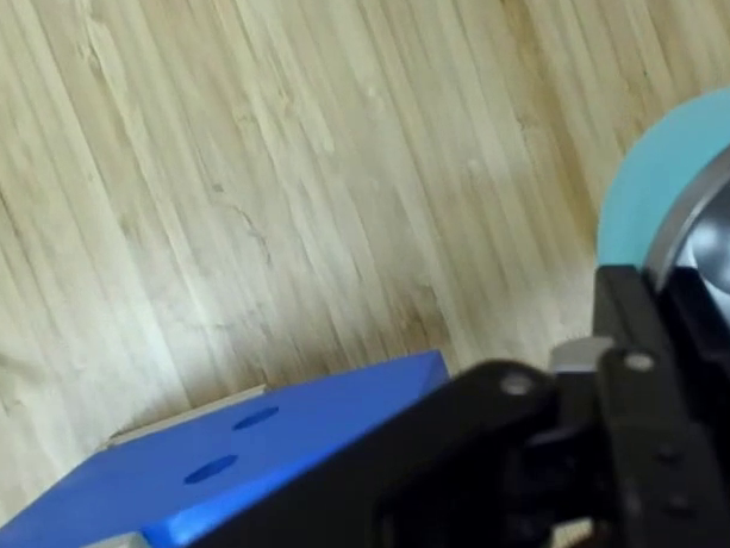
> The spot at (292,541) is how far from the spot at (194,465)? Report lengths in inches. Roughly is fine. Answer in JSON.
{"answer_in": 7}
> I'd like to know the distance between the spot at (294,533) and the spot at (445,306). Report lengths in inches. Roughly is fine. Answer in JSON.
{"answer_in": 9}
> How far does the camera sit from the spot at (82,491)? Report lengths in inches. Roughly is fine. Answer in JSON.
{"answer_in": 11}
> What's the depth of the spot at (378,396) in this frame? Report lengths in inches. Roughly is fine. Answer in JSON.
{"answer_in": 10}
> Identify whichever of the spot at (292,541) and the spot at (445,306) lies farther from the camera. Answer in JSON.
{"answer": "spot at (445,306)"}
> How far from the spot at (82,491) is the spot at (147,19)? Report lengths in inches. Roughly is fine. Answer in JSON.
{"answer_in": 6}
